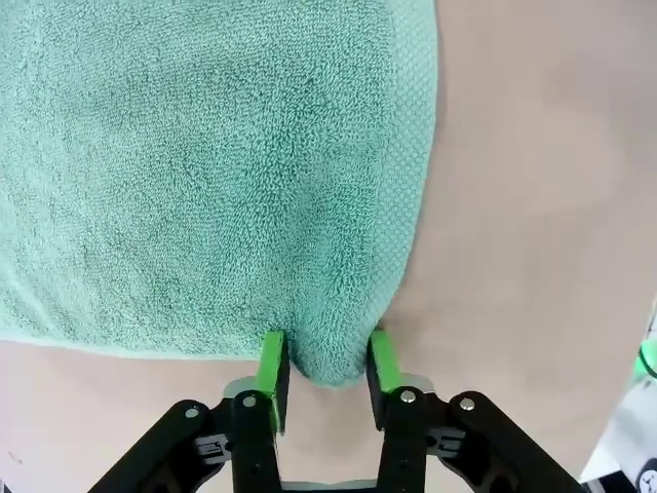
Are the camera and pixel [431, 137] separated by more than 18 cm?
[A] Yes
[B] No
B
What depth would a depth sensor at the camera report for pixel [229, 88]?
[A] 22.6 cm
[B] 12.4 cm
B
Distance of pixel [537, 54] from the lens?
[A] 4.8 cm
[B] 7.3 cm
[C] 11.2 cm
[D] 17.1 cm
C
